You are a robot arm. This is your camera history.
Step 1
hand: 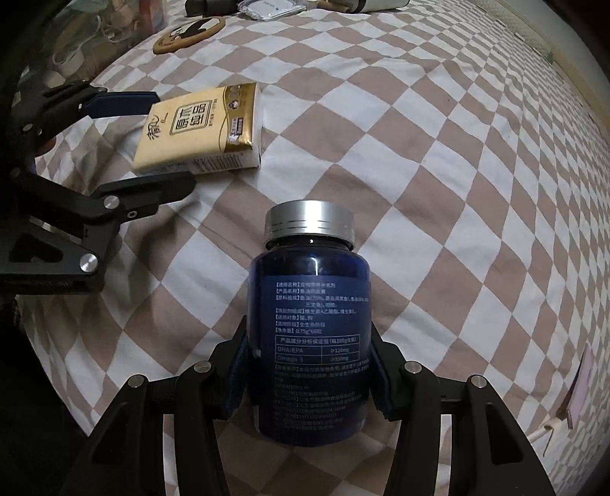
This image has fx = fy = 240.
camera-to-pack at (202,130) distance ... 0.101 m.
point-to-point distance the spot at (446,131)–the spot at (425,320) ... 0.129 m.
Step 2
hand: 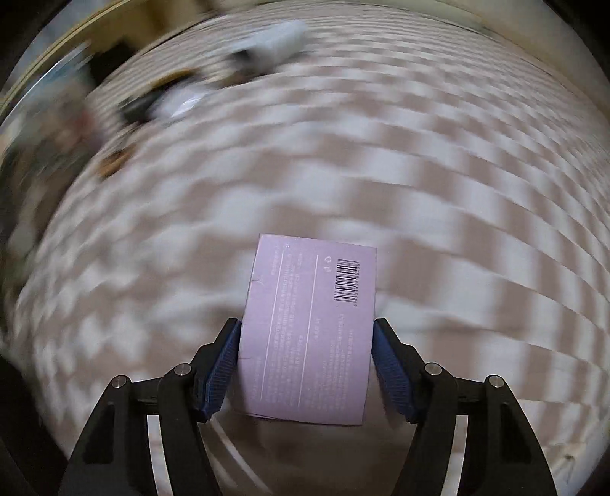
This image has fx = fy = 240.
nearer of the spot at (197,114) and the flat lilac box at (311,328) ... The flat lilac box at (311,328).
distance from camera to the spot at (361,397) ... 0.095 m.
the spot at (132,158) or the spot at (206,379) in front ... The spot at (206,379).
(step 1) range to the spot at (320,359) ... 0.072 m.
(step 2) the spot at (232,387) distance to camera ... 0.099 m.
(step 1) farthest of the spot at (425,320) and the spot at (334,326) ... The spot at (425,320).
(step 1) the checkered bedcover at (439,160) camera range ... 0.121 m.
